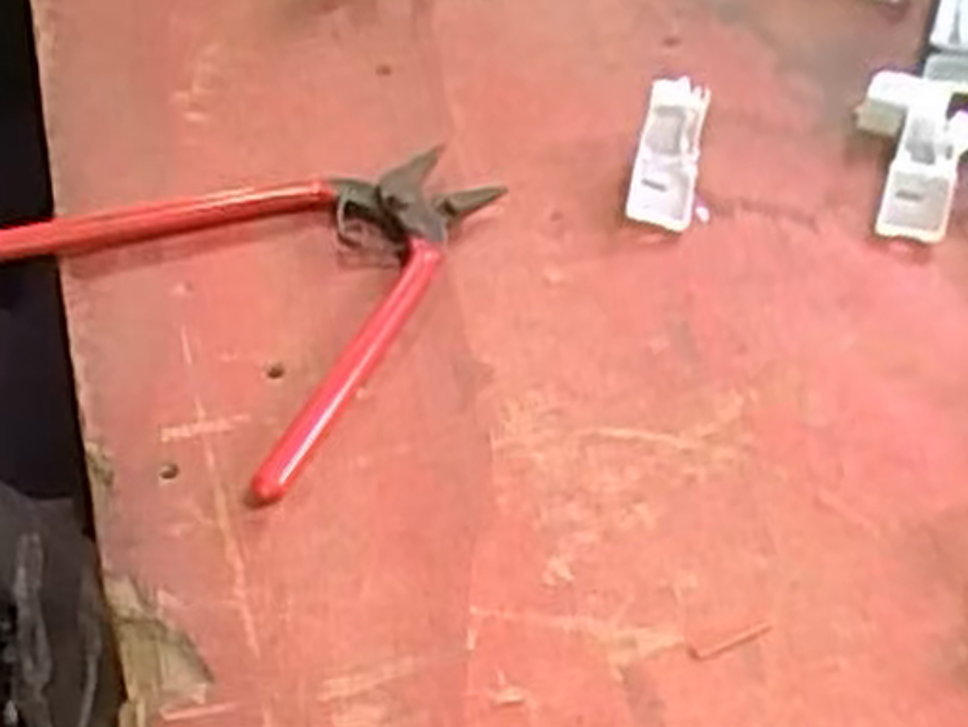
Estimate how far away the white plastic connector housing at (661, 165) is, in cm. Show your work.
Edge pixels: (685, 77), (658, 230)
Actual size ≈ 5.0 cm
Size in the image = sqrt((685 - 658)^2 + (230 - 77)^2) = 155 px
Focal length ≈ 1490 px
Depth = focal length * actual size / size in the image = 1490 * 5.0 / 155 = 48.1 cm
